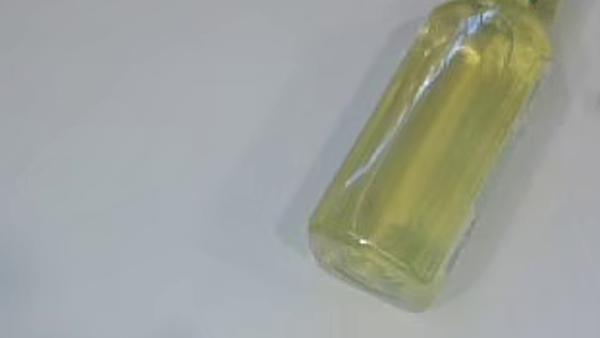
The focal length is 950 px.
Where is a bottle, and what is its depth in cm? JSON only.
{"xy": [444, 114], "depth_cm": 40.5}
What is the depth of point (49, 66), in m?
0.47
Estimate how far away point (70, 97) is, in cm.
46.1
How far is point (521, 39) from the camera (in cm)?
42.2
